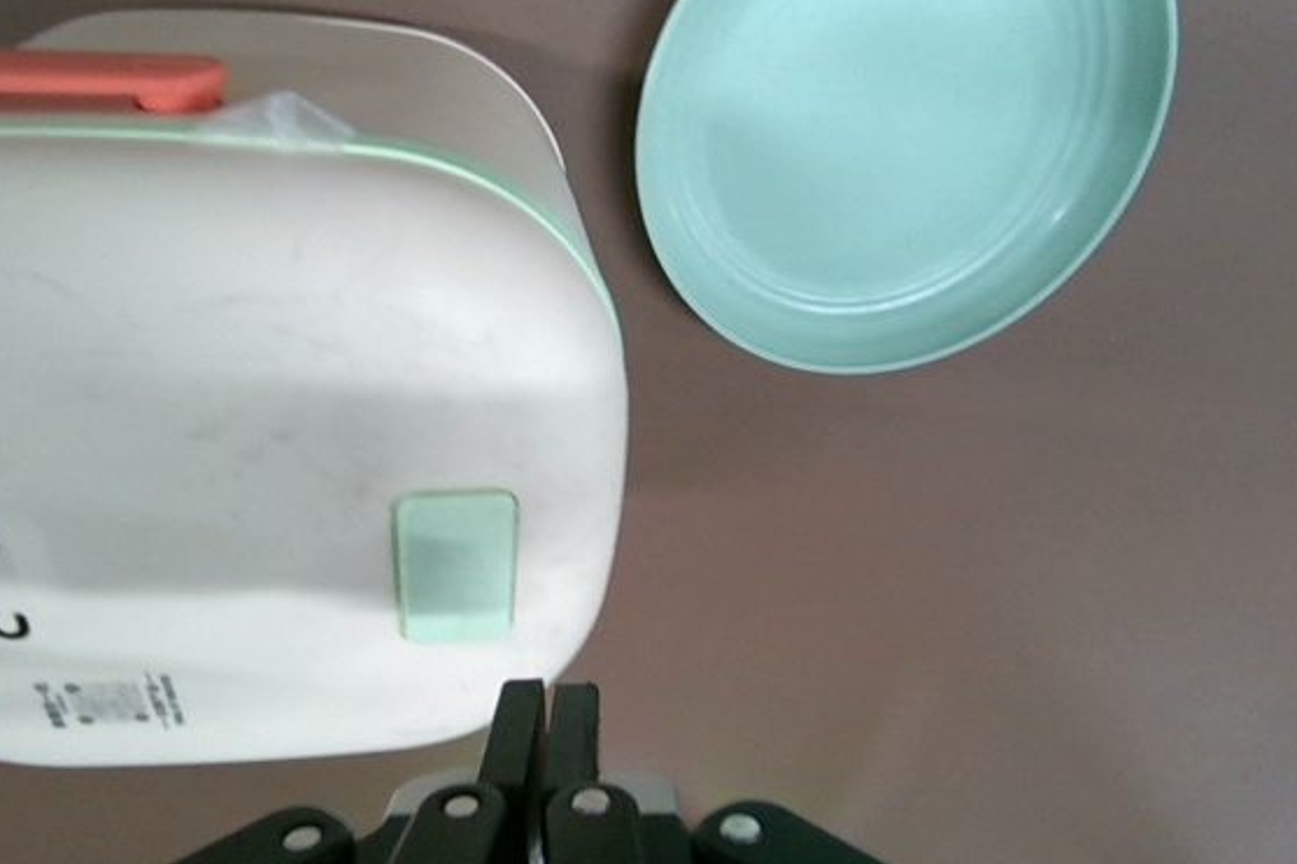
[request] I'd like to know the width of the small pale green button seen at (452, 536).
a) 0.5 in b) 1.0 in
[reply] b
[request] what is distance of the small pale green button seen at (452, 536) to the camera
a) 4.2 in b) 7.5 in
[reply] b
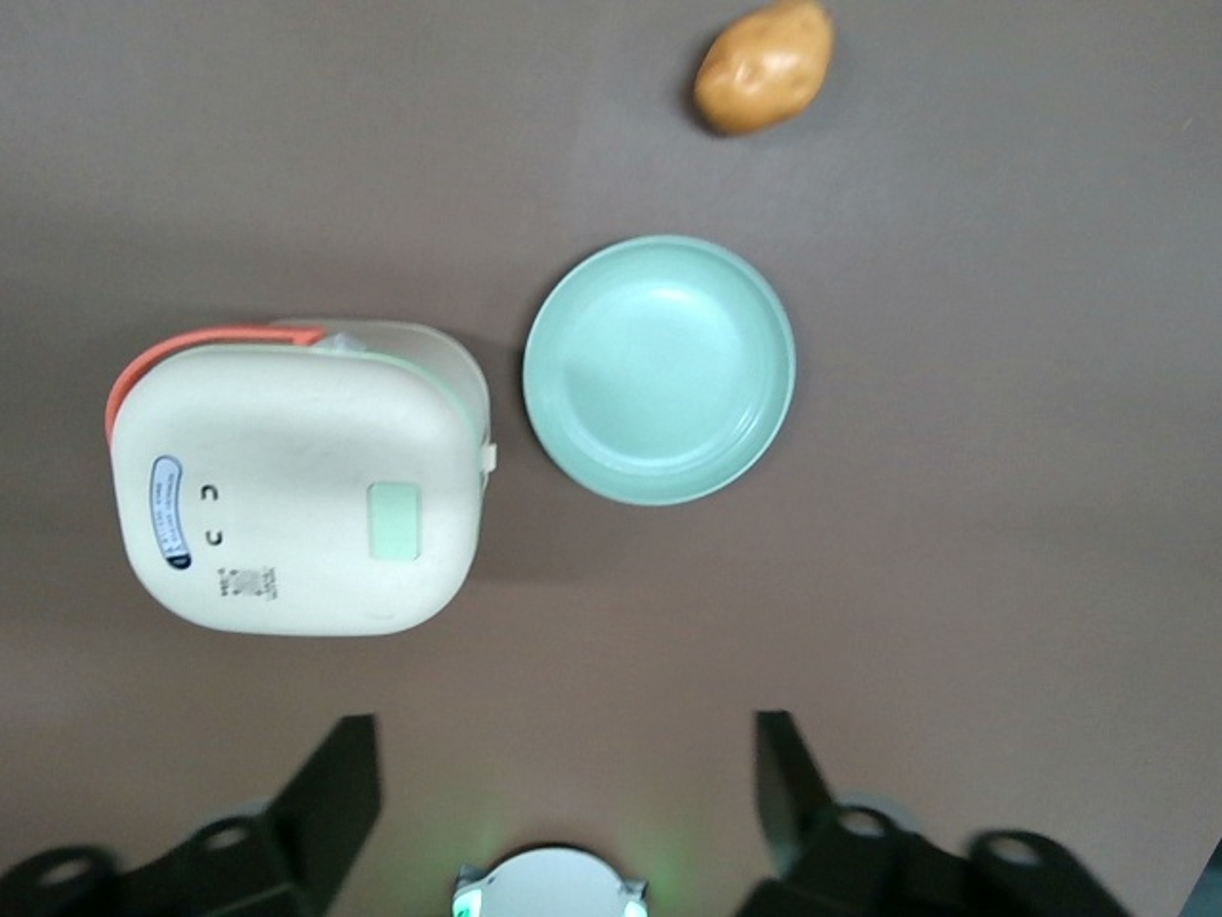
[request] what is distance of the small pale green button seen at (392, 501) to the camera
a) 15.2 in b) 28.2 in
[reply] a
